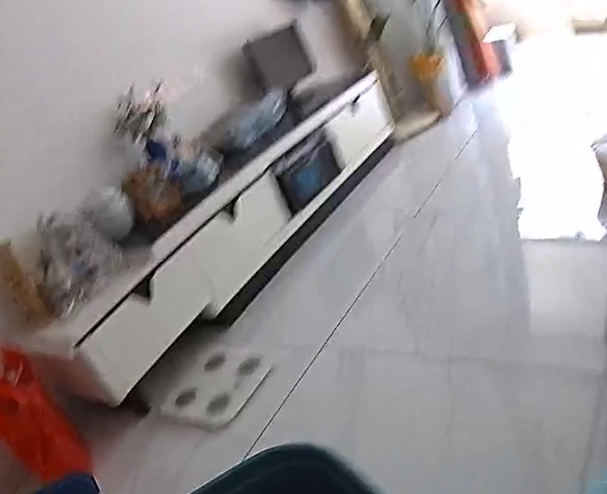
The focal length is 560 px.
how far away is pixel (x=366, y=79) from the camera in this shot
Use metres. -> 2.79 m.
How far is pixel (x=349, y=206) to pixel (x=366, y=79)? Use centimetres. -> 79 cm.
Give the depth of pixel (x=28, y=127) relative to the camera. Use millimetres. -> 1711 mm.
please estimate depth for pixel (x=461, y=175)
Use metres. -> 2.37 m.
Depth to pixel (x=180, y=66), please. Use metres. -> 2.28 m.
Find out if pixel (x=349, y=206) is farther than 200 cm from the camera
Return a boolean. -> True
